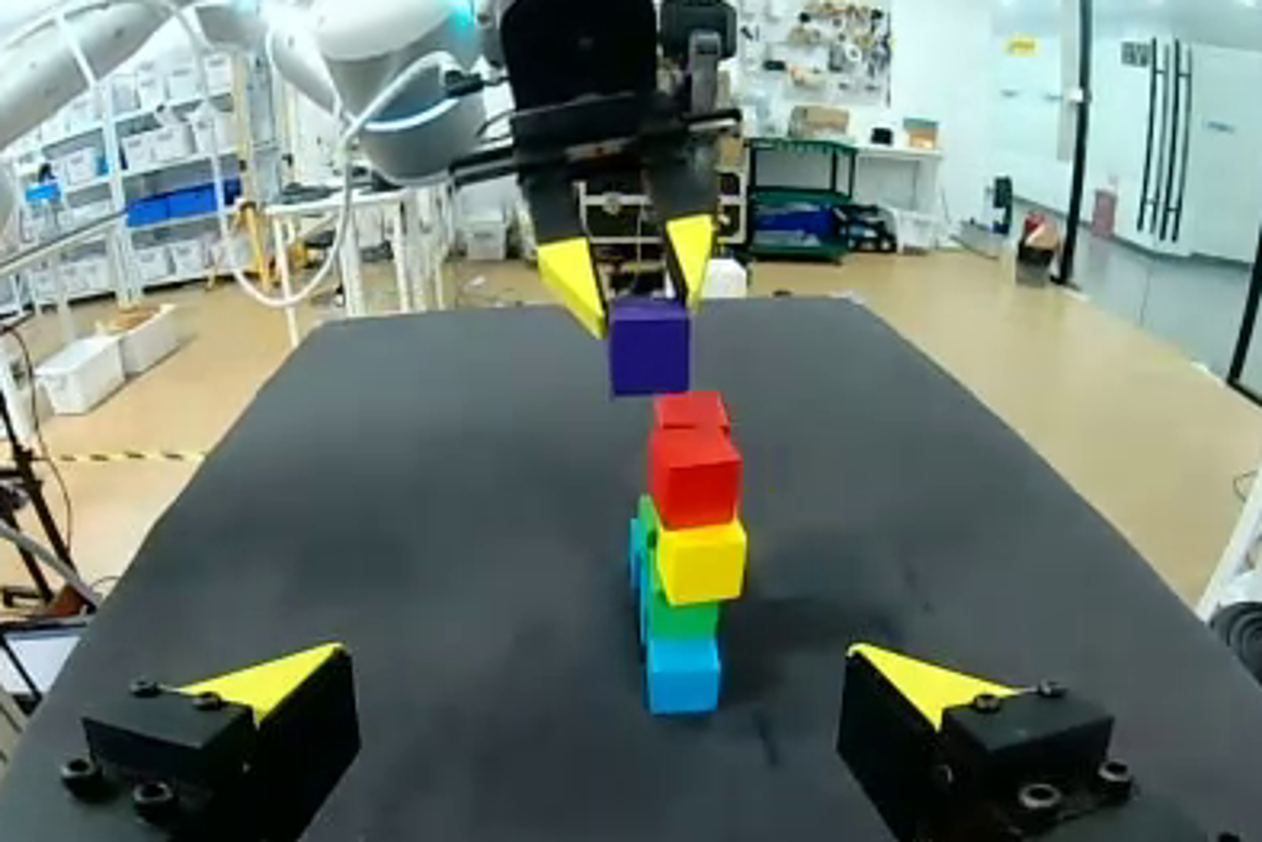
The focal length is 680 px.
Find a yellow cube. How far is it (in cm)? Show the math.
Position in the image: (699, 561)
Opposite edges: (657, 569), (743, 558)
Size in the image = √((743 − 657)² + (569 − 558)²) = 87 px
Real size ≈ 3.4 cm
Distance from the camera = focal length × real size / size in the image = 680 × 3.4 / 87 = 26.6 cm
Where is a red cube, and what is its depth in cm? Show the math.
Position in the image: (699, 472)
Opposite edges: (696, 430), (696, 526)
Size in the image = 526 − 430 = 96 px
Real size ≈ 3.8 cm
Distance from the camera = focal length × real size / size in the image = 680 × 3.8 / 96 = 26.9 cm
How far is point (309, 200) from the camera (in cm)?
202.2
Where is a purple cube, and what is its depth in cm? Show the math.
Position in the image: (648, 328)
Opposite edges: (650, 299), (650, 395)
Size in the image = 395 − 299 = 96 px
Real size ≈ 3.6 cm
Distance from the camera = focal length × real size / size in the image = 680 × 3.6 / 96 = 25.5 cm
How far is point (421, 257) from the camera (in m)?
3.033
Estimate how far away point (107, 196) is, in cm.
351.6
